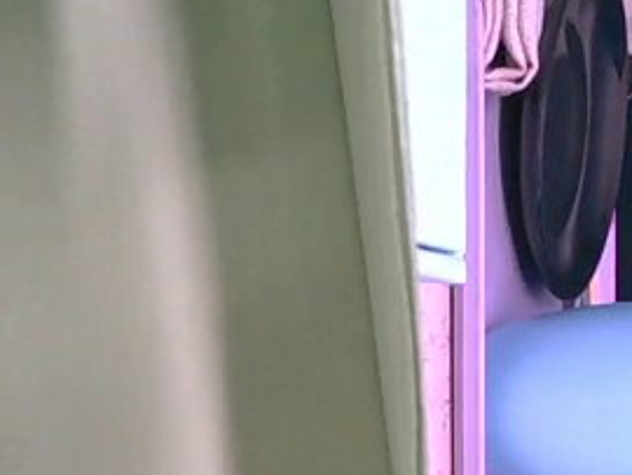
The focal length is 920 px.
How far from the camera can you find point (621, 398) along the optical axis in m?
0.300

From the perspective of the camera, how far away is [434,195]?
218 mm

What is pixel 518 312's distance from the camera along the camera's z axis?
0.386 metres

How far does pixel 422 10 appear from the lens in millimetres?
216

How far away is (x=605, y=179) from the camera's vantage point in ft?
1.493

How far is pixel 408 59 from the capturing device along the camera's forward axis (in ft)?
0.683

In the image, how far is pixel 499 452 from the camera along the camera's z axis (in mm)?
331

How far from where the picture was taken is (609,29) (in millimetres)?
431

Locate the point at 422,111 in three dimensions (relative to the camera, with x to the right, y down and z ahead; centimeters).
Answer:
(2.5, -2.8, 21.4)

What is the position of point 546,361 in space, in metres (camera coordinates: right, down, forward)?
(0.083, 0.044, 0.321)

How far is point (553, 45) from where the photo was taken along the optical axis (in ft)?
1.195

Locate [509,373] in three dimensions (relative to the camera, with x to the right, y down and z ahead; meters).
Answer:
(0.071, 0.050, 0.328)
